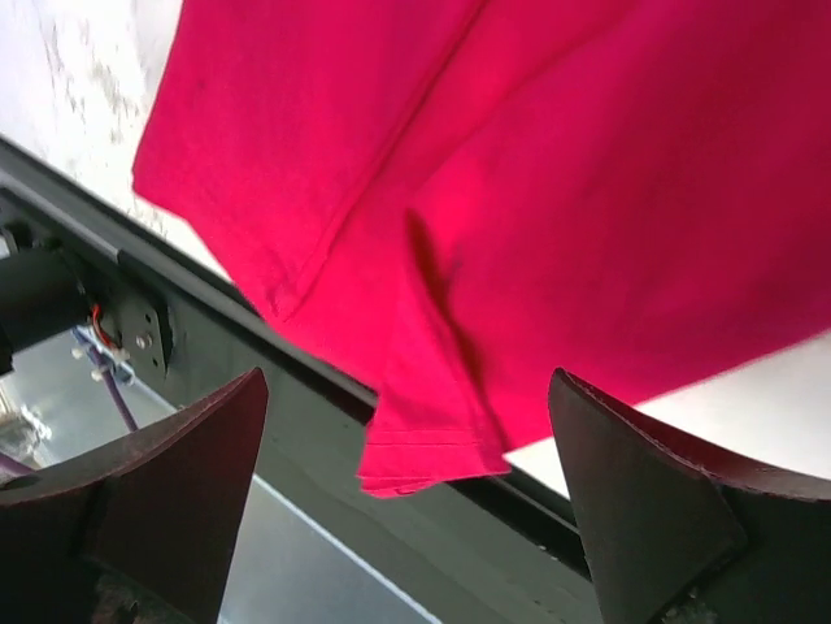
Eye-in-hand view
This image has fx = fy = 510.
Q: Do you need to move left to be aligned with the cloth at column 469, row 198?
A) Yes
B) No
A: B) No
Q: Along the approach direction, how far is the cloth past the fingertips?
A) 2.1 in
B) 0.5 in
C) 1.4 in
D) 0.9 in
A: A) 2.1 in
